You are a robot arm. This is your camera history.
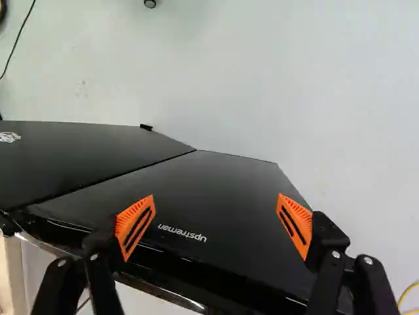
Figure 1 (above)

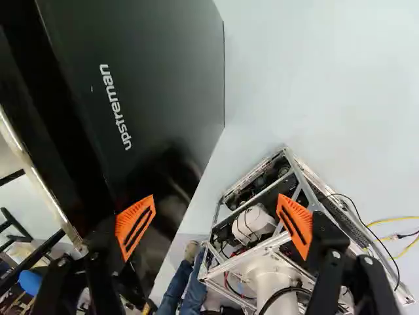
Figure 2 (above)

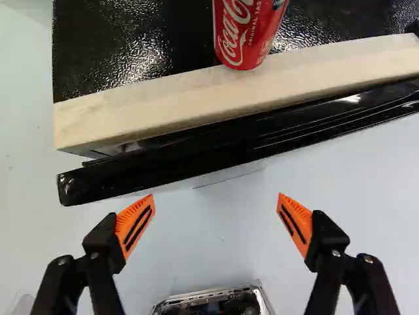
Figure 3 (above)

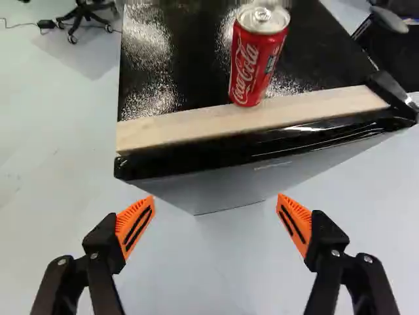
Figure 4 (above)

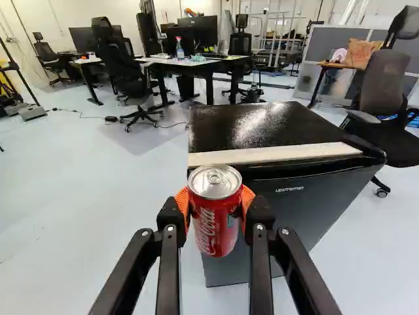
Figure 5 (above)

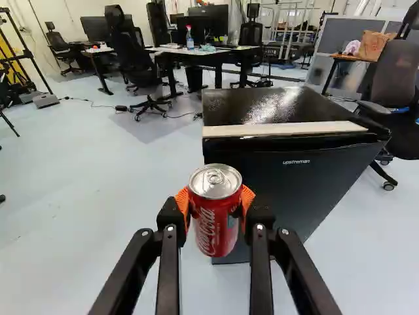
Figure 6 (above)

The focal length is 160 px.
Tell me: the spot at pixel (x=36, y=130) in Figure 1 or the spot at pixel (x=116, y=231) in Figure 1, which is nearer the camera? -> The spot at pixel (x=116, y=231) in Figure 1.
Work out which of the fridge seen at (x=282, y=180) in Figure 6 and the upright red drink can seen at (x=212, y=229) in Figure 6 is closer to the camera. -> The upright red drink can.
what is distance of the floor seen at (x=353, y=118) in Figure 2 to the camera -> 735 mm.
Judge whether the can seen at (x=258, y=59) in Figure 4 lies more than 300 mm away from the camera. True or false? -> False.
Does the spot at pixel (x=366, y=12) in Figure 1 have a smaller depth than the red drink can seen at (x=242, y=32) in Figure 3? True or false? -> False.
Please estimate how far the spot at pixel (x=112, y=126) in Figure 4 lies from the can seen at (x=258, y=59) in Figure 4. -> 1294 mm.
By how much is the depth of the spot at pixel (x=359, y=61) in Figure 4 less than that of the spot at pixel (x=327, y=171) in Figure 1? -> 532 mm.
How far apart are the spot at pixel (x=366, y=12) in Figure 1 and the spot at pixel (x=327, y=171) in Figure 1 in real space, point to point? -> 750 mm.
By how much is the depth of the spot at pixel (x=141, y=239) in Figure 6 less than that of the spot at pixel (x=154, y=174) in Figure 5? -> 1370 mm.
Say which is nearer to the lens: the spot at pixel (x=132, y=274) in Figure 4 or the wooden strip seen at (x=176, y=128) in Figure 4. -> The wooden strip seen at (x=176, y=128) in Figure 4.
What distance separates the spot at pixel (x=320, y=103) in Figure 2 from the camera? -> 734 mm.
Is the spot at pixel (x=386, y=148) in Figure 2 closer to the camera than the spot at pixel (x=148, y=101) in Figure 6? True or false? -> True.
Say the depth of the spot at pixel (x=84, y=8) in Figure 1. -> 962 mm.
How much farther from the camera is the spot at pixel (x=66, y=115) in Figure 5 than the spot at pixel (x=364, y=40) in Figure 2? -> 2094 mm.
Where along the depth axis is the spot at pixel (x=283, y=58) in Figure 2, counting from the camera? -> 679 mm.
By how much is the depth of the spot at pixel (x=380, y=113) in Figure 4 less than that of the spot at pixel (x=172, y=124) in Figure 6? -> 1889 mm.
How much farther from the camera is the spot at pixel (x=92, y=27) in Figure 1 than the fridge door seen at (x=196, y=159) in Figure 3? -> 826 mm.
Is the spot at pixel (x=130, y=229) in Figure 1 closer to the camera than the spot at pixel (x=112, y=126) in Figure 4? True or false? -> True.
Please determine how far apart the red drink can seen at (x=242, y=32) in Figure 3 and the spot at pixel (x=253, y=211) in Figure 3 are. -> 893 mm.
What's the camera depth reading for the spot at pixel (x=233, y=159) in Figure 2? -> 949 mm.
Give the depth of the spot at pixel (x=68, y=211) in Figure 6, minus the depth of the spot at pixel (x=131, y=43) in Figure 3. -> 955 mm.
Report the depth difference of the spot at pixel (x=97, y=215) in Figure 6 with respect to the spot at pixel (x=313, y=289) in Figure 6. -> 1014 mm.
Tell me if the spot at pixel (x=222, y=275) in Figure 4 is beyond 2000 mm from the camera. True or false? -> False.
